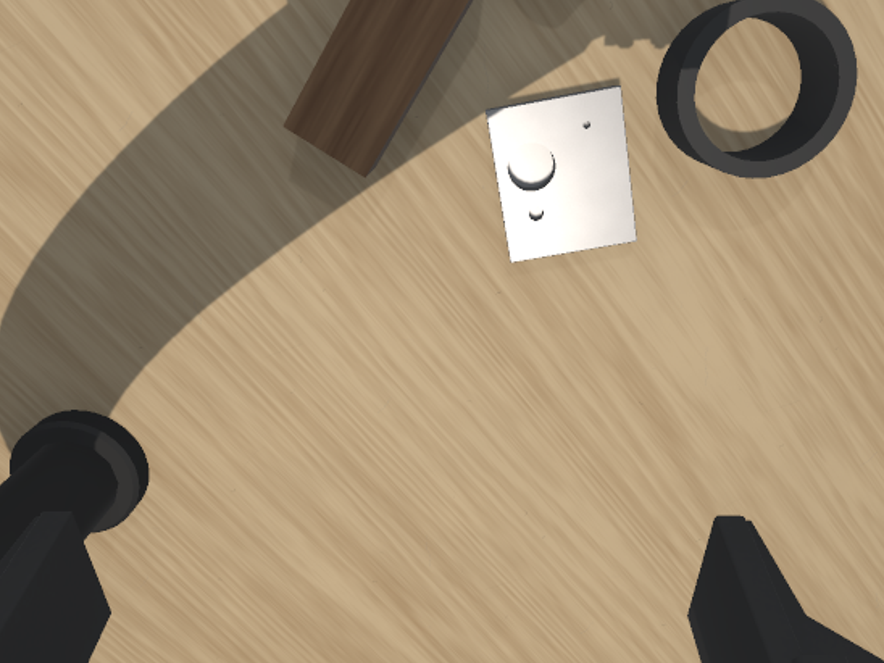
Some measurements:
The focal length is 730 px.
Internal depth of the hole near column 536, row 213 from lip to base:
1 centimetre
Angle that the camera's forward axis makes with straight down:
20 degrees
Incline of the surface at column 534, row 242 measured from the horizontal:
0 degrees
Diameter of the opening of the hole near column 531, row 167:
3 centimetres
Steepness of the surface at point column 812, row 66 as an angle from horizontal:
90 degrees
